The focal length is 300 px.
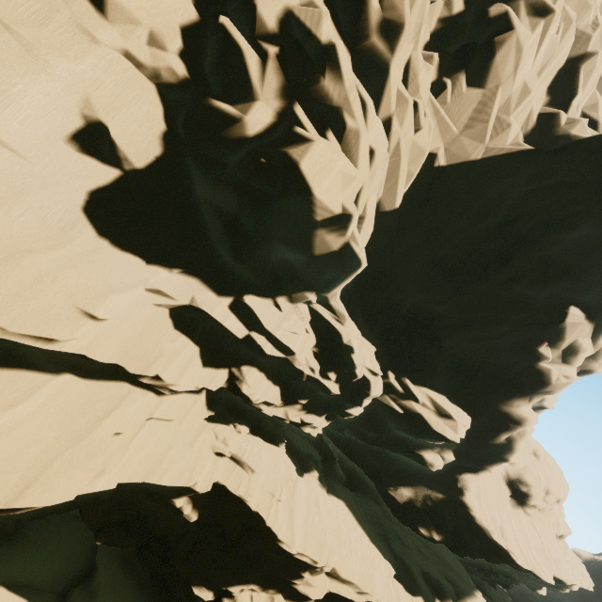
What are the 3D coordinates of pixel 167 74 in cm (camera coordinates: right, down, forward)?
(-315, -535, 712)

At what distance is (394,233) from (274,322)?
10.1m

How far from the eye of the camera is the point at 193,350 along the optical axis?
11.6 m

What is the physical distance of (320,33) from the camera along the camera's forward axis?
299 inches

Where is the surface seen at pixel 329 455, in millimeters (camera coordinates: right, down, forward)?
(2637, 14225, 27672)

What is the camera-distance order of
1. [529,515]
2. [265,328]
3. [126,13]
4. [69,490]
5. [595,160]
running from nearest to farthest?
[126,13] < [69,490] < [265,328] < [595,160] < [529,515]

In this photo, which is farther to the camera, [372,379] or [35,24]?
[372,379]

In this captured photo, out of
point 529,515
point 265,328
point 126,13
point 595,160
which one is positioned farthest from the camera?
point 529,515

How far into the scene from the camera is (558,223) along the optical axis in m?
17.8

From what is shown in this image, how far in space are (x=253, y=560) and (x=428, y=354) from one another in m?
15.7

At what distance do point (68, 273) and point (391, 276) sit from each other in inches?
715

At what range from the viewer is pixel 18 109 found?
5.69 meters

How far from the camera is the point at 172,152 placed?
323 inches

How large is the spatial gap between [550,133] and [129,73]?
69.6 feet

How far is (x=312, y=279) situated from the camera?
1284cm

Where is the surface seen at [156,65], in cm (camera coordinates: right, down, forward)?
(-329, -537, 686)

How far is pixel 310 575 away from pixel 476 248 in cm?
2087

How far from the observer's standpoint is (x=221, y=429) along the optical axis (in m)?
14.8

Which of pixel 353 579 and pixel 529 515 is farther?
pixel 529 515

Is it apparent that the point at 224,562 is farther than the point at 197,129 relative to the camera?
Yes

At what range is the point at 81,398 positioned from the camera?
813 centimetres

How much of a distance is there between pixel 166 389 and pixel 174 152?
7.69m

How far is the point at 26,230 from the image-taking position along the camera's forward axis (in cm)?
631
